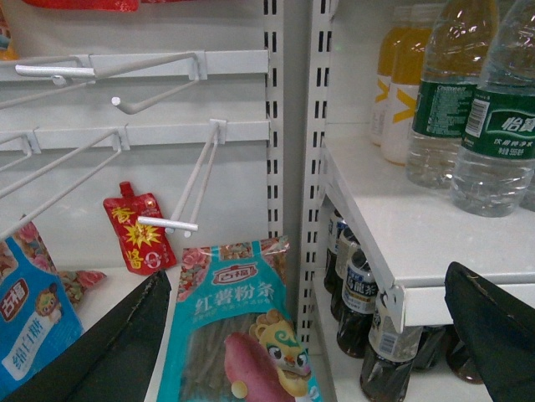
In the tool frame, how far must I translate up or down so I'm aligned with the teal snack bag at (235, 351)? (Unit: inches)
down 11.5
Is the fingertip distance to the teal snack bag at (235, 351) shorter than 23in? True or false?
true
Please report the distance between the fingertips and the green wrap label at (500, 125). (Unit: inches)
10.9
